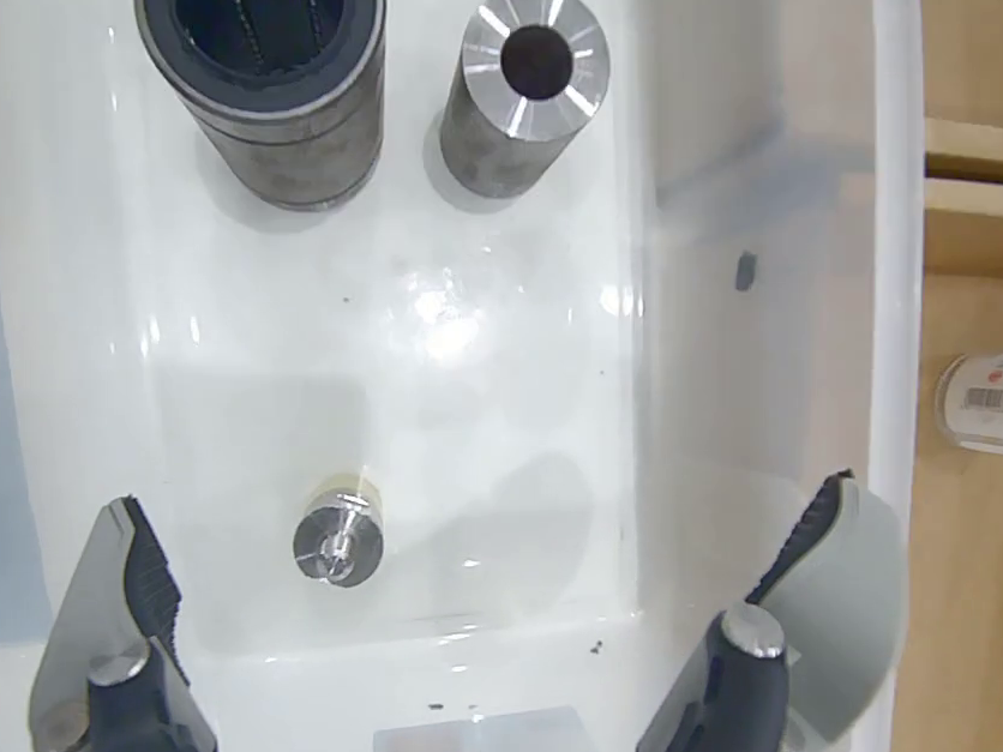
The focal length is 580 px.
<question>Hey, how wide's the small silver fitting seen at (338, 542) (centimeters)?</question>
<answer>2.3</answer>
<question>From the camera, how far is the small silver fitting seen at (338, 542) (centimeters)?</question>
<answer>15.2</answer>
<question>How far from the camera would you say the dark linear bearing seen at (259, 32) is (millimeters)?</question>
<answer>153</answer>
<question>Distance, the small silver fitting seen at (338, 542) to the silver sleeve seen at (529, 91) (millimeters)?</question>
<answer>131</answer>
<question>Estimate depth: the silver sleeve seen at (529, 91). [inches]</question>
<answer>6.0</answer>
